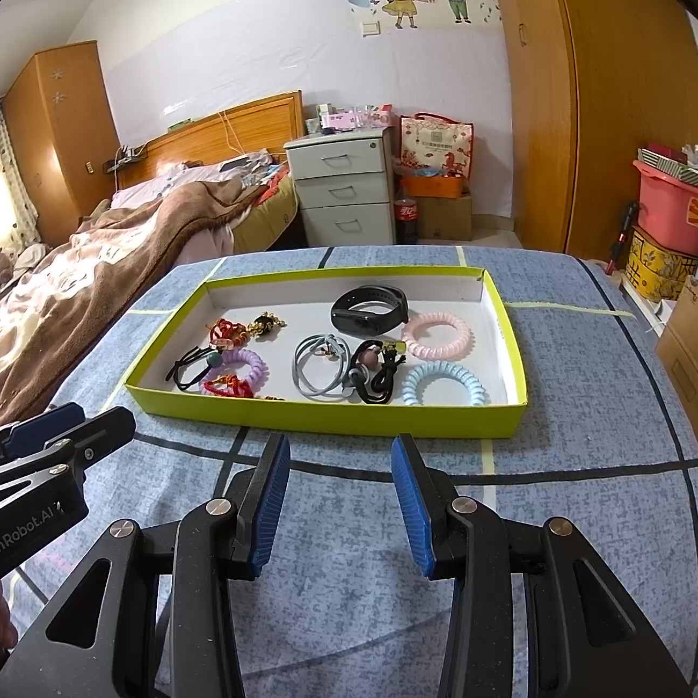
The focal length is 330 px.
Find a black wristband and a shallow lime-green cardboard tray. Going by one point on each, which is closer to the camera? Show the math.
Black wristband: at (365, 323), depth ~ 24.2 cm
Shallow lime-green cardboard tray: at (291, 415), depth ~ 19.1 cm
Comparison: 19.1 < 24.2
Closer to the camera: shallow lime-green cardboard tray
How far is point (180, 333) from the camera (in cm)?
28.5
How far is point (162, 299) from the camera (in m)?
0.382
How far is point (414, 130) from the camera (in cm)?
121.0
